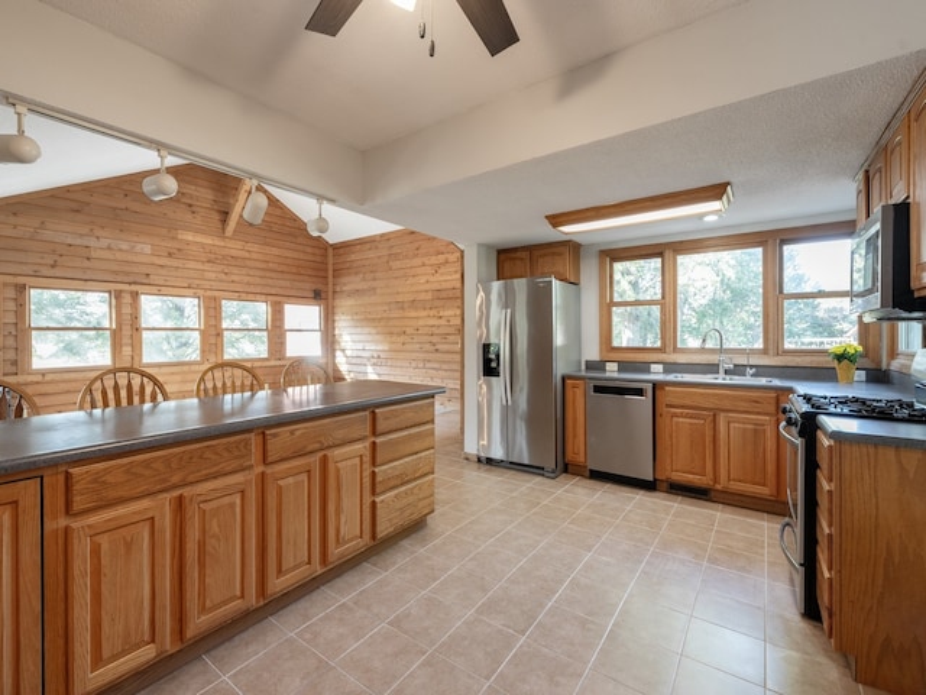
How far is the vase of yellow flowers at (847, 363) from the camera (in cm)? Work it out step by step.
Edges: (845, 342), (845, 384)
Real size ≈ 28.2 cm
Size in pixels = 384 − 342 = 42 px
Focal length ≈ 420 px
Distance = focal length × real size / size in pixels = 420 × 28.2 / 42 = 282.0 cm
